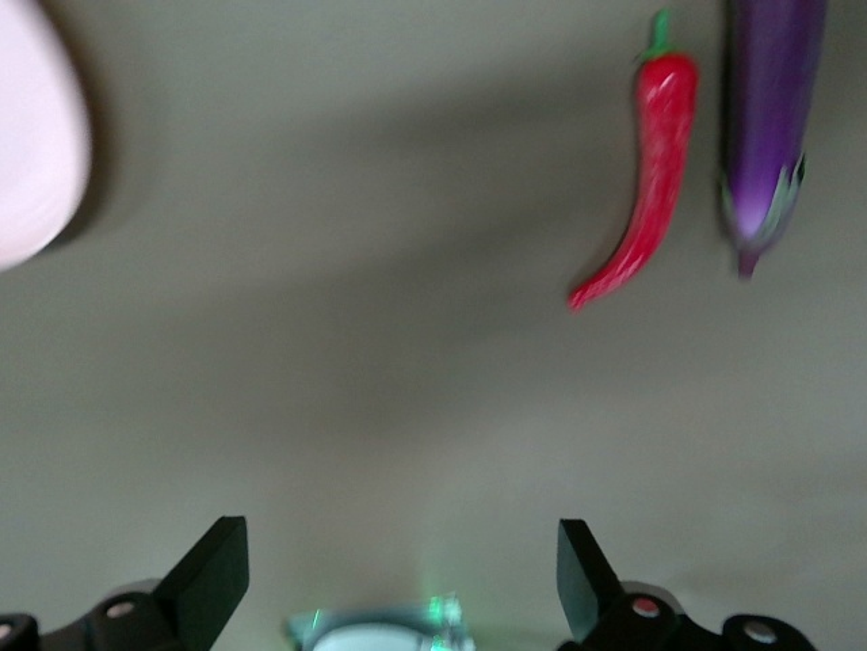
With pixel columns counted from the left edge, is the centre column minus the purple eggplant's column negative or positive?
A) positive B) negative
B
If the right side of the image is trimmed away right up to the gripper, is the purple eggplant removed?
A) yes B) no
A
